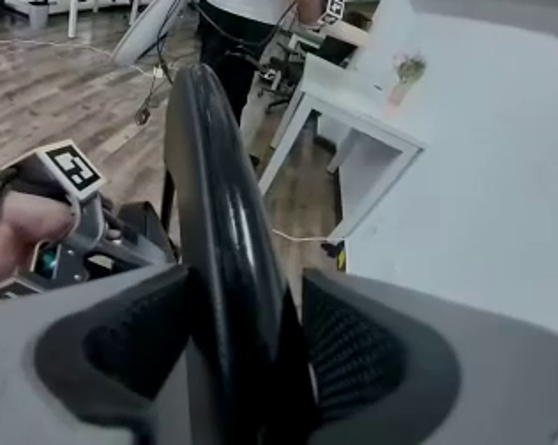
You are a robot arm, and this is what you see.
Prompt: The spot at [380, 251] and the spot at [301, 219]: which of them is farther from the lens?
Response: spot at [301, 219]

Prompt: The spot at [477, 80] and the spot at [258, 345]: which of them is farther from the lens?
Response: spot at [477, 80]

Prompt: The spot at [140, 219] and the spot at [309, 173]: which of them is farther from the lens?
Response: spot at [309, 173]

Prompt: Depth of the spot at [399, 45] from the viewer (inches)? Round it. Just the number.
Response: 63

